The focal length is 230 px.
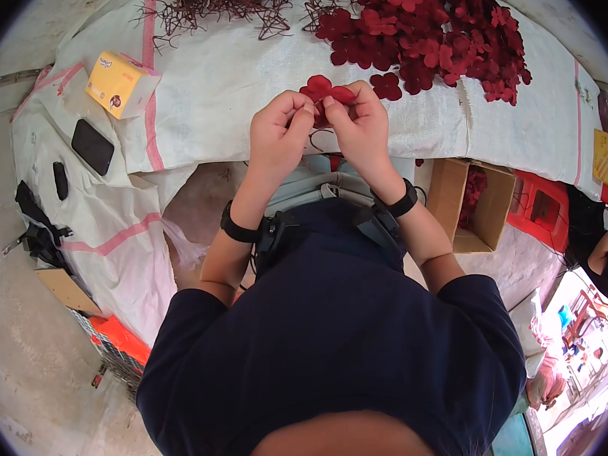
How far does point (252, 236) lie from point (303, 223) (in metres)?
0.092

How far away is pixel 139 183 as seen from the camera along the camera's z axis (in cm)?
51.3

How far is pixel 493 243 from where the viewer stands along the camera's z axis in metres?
0.789

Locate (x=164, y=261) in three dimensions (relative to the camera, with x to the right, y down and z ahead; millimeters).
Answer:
(-503, 117, 725)

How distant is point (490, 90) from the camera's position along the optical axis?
0.903ft

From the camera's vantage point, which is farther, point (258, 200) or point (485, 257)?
point (485, 257)

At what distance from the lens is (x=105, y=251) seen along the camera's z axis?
1.587ft

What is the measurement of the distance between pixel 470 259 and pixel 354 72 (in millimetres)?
1329

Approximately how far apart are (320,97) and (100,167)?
1.638 ft

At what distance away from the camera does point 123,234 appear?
0.539 m

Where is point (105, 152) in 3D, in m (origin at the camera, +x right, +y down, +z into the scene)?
(-0.431, -0.170, 0.349)

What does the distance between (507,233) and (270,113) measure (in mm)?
1627

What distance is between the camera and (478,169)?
33.92 inches

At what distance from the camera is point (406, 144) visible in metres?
0.339

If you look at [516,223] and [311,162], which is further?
[516,223]

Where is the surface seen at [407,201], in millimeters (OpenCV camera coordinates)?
(126, -33, 262)

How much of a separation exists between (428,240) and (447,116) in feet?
0.745

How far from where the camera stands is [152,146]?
34.7cm

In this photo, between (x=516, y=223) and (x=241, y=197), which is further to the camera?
(x=516, y=223)

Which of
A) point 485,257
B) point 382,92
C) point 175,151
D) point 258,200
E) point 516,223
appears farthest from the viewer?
point 485,257

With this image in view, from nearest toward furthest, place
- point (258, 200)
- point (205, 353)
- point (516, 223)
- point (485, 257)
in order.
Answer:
point (205, 353) < point (258, 200) < point (516, 223) < point (485, 257)

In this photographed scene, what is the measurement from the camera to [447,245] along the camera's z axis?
0.296m

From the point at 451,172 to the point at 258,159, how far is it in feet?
2.729
